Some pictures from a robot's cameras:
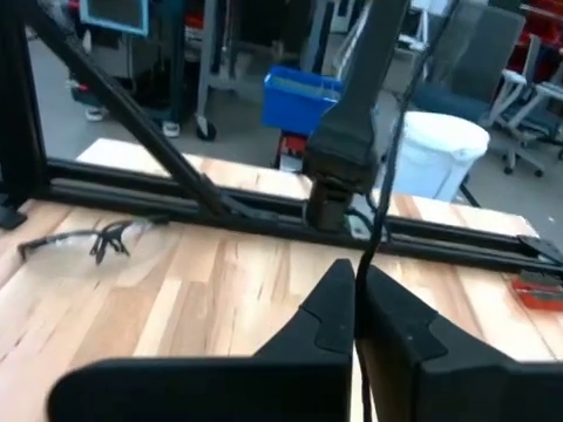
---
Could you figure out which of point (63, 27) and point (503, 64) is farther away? point (503, 64)
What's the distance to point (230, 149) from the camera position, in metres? 2.4
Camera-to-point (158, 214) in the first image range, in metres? 0.5
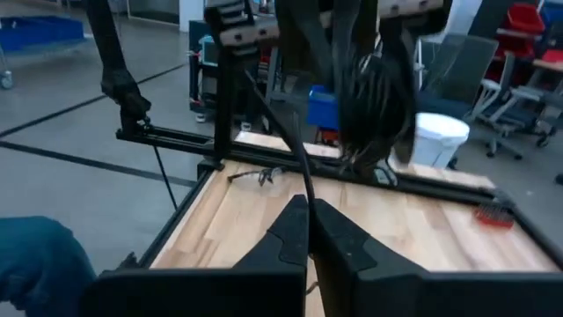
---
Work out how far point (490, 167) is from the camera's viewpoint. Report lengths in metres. 2.8
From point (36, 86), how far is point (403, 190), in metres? 3.6
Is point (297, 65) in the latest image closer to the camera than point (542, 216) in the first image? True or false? True
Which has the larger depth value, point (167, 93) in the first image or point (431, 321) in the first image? point (167, 93) in the first image
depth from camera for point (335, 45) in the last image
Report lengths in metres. 0.2
